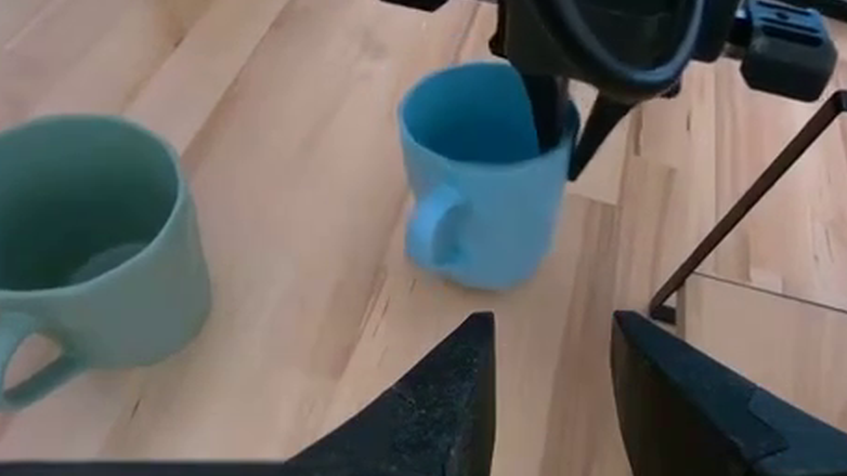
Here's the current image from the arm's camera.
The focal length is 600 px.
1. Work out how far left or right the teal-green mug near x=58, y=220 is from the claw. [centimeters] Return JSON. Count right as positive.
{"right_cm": -22}
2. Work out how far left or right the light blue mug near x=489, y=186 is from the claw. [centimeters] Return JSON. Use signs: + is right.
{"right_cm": -2}
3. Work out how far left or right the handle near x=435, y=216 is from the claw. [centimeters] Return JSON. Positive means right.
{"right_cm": -4}
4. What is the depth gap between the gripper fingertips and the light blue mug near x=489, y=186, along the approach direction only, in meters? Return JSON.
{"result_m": 0.17}
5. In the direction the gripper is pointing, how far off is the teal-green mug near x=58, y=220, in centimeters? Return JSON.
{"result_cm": 17}
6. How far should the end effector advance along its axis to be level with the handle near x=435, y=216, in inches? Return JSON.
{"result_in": 6}
